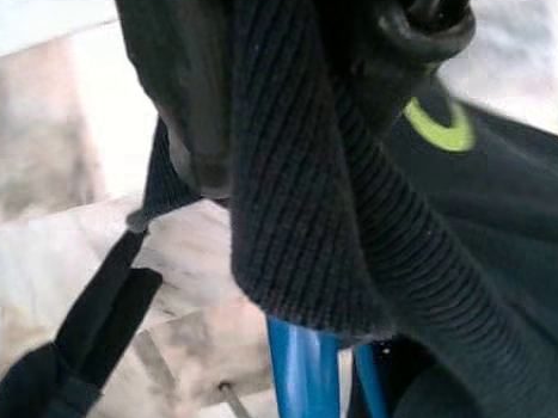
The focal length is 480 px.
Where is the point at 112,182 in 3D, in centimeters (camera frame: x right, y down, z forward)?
(-32.1, -5.1, 90.6)

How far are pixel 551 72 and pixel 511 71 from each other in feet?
0.21

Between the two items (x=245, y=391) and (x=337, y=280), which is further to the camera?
(x=245, y=391)

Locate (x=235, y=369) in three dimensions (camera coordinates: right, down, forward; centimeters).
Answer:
(-10.6, 39.7, 115.8)

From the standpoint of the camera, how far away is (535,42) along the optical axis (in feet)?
2.51

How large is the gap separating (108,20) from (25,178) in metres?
0.35

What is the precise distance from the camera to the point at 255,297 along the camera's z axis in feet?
0.20

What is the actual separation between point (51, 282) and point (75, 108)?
425 mm

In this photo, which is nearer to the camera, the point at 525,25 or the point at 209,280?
the point at 525,25

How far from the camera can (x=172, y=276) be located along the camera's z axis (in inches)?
40.10

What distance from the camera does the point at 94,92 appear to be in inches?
32.57

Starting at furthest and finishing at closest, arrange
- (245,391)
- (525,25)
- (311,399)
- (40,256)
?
(245,391), (40,256), (525,25), (311,399)

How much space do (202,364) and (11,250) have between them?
0.52 m

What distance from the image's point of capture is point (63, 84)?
0.82 metres

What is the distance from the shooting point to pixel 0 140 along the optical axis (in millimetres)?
870

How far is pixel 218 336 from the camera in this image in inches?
43.43

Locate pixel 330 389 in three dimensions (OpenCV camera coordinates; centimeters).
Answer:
(1.6, 5.8, 15.1)

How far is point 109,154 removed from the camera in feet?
2.89

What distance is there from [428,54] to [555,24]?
2.745ft

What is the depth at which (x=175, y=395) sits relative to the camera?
1.22 metres

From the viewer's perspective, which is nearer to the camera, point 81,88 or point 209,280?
point 81,88

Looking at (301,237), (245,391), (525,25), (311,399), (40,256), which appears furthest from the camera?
(245,391)

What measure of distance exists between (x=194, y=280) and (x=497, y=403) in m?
0.96
